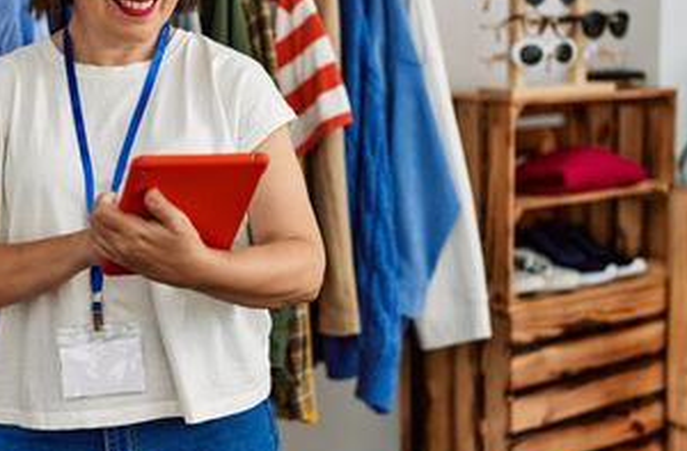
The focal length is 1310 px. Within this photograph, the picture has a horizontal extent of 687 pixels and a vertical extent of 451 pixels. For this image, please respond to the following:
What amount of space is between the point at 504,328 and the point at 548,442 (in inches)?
10.5

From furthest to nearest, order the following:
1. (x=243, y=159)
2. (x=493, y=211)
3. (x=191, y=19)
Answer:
(x=493, y=211)
(x=191, y=19)
(x=243, y=159)

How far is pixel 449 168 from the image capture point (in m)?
2.38

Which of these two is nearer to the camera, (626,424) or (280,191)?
(280,191)

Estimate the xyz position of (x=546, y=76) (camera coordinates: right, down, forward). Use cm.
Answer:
(46, -34, 305)

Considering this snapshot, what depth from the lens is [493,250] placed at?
2538 mm

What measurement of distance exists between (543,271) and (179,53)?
136cm

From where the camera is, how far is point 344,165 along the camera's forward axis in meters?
2.26

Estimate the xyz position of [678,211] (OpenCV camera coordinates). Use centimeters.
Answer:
(69, -3, 278)

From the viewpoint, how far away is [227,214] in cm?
133

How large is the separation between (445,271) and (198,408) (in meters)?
1.11

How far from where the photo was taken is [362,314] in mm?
2346

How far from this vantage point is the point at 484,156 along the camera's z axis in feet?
8.38

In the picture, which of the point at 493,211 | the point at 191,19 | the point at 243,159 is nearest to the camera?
the point at 243,159

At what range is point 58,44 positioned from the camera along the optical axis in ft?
4.82

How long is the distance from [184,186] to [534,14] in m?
1.75

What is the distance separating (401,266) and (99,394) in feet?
3.52

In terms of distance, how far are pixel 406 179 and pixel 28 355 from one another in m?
1.08

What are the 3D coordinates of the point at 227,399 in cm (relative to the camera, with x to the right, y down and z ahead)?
(-13, 19, 142)

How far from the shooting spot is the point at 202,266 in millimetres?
1310

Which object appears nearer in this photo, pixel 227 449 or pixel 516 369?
pixel 227 449

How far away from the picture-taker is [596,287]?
2700 millimetres

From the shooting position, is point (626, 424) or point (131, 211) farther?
point (626, 424)
